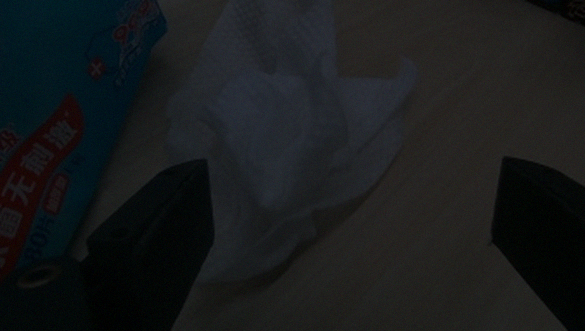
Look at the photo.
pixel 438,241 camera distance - 16 centimeters
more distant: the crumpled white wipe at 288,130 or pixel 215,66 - pixel 215,66
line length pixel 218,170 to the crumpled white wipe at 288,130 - 4 centimeters
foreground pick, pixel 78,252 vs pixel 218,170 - pixel 78,252
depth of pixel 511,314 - 15 centimeters
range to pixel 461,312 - 14 centimeters
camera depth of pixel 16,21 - 10 centimeters
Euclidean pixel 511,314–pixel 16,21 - 19 centimeters
